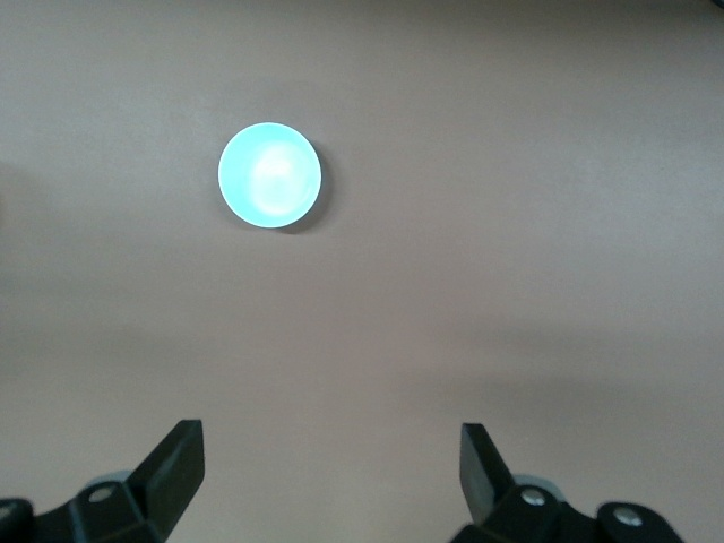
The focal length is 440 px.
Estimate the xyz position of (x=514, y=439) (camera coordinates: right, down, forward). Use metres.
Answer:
(0.201, 0.224, 0.588)

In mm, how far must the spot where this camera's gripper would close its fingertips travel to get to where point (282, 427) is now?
467

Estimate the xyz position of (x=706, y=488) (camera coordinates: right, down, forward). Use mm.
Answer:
(462, 291, 588)

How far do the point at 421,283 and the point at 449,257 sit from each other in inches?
1.92

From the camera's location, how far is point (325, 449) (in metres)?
0.596

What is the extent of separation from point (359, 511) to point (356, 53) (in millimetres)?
605

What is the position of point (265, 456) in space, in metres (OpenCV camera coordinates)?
(-0.137, 0.252, 0.600)

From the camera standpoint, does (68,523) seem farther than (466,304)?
No

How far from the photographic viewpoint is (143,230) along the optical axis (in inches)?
22.22

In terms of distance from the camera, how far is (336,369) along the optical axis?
582 millimetres

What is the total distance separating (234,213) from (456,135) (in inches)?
11.63

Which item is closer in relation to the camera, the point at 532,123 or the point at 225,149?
the point at 225,149

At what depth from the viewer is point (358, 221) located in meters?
0.556

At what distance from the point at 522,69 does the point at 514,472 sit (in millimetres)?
523

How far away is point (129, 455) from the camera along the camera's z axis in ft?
1.985

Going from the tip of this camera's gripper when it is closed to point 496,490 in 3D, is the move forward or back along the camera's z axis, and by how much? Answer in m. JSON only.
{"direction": "back", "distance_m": 0.051}

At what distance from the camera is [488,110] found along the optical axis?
535 mm

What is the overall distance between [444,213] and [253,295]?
0.267 metres

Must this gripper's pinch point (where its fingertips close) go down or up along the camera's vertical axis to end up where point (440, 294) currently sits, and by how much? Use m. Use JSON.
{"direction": "up", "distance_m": 0.032}

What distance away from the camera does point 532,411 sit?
22.90 inches

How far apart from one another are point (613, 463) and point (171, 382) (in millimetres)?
609

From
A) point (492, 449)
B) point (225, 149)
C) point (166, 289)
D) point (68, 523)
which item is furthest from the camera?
point (166, 289)

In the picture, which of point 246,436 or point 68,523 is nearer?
point 68,523

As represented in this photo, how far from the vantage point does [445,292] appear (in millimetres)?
565

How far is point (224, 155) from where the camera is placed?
505 mm

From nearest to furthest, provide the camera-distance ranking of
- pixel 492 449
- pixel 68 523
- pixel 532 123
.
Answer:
pixel 68 523 → pixel 492 449 → pixel 532 123

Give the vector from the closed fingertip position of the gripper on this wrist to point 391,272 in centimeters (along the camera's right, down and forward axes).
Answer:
(4.6, -6.1, 40.0)
